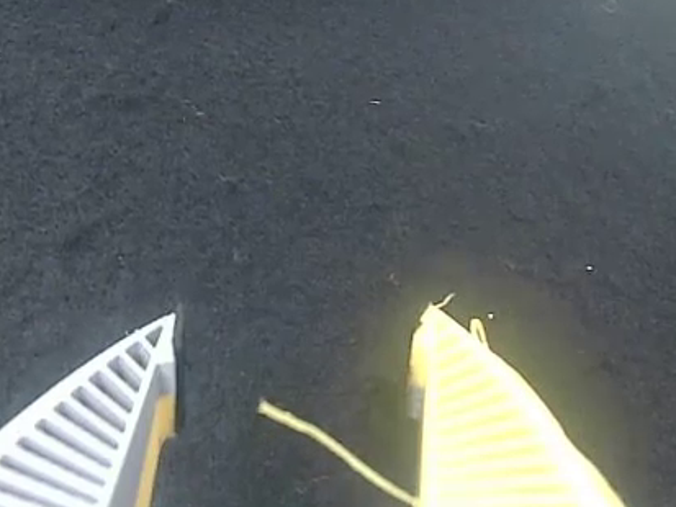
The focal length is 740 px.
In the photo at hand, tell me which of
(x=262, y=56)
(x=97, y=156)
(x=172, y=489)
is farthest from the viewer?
(x=262, y=56)

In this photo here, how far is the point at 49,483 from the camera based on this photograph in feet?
0.303

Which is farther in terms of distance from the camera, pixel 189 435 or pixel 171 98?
pixel 171 98

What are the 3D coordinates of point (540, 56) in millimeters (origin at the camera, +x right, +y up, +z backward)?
(84, 83, -318)

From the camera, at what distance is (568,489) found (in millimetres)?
94

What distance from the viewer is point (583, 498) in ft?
0.304

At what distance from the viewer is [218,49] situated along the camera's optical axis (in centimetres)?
27.1

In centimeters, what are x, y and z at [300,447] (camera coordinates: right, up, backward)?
(-1.0, -5.1, -19.9)

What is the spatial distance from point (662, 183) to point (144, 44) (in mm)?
200

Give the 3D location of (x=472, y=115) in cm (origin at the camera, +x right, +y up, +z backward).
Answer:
(5.1, 5.3, -28.8)

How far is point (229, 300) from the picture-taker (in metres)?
0.216

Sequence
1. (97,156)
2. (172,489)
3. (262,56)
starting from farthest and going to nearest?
(262,56) → (97,156) → (172,489)

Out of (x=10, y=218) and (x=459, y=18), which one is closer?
(x=10, y=218)

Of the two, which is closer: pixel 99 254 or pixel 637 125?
pixel 99 254

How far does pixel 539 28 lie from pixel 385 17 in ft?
0.231

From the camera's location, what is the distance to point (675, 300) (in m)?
0.263

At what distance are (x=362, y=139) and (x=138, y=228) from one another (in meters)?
0.089

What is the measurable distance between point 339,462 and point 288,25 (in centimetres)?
17.0

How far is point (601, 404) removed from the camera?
23.2cm

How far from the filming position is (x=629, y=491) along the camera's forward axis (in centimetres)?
21.9

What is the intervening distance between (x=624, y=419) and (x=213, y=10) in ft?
0.657

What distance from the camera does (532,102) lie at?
300 mm

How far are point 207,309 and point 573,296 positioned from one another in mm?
120
